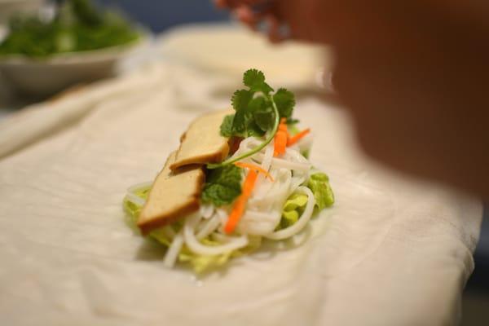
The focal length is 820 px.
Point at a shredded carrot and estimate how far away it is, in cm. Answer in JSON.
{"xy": [240, 202], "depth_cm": 40.2}
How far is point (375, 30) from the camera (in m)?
0.292
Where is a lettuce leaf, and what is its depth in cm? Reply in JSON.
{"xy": [186, 252], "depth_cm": 39.1}
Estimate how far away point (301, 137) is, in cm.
47.8
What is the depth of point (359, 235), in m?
0.417
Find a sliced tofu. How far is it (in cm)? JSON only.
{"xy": [171, 196], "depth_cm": 39.9}
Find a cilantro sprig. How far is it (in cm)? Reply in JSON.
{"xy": [256, 112], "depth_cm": 45.9}
